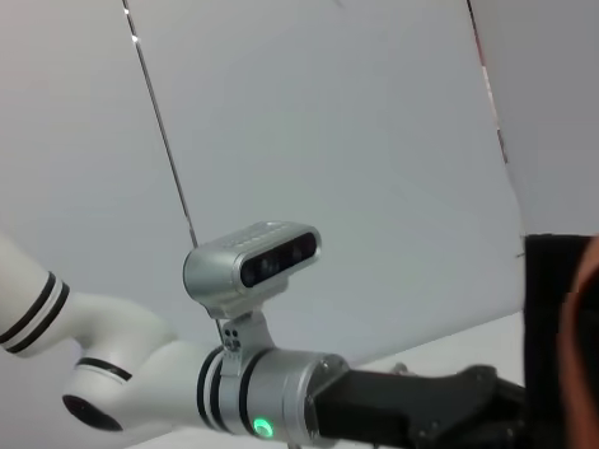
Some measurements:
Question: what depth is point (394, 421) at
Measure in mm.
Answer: 455 millimeters.

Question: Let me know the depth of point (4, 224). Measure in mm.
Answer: 845 millimeters.

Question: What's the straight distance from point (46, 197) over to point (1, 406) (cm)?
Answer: 23.8 centimeters.

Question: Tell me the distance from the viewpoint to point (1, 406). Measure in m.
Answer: 0.862 meters.

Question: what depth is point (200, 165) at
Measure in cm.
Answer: 88.2 centimeters.

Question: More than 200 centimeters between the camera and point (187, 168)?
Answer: No.

